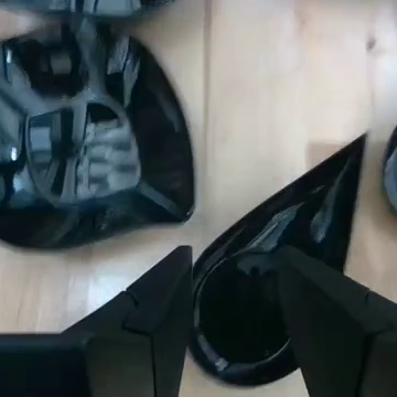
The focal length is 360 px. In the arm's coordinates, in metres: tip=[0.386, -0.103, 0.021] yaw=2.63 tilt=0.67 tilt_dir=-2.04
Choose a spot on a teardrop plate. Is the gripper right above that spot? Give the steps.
Teardrop plate: pixel (244, 312)
Going straight down, the gripper lands at: (234, 272)
Offset right in the picture ≈ 0.003 m
Offset up in the picture ≈ -0.013 m
Picture right, in the arm's axes = (cos(yaw), sin(yaw)) = (cos(2.63), sin(2.63)) = (-0.872, 0.490)
Picture up, in the arm's axes = (-sin(yaw), cos(yaw)) = (-0.490, -0.872)
Move = offset right × picture right + offset up × picture up = 0.003 × (-0.872, 0.490) + (-0.013) × (-0.490, -0.872) = (0.004, 0.013) m
Goal = tip + move = (0.386, -0.103) + (0.004, 0.013) = (0.390, -0.090) m
Length of the move = √(0.004² + 0.013²) = 0.014 m
Lined up (within 0.02 m)? 0.014 < 0.02, so yes
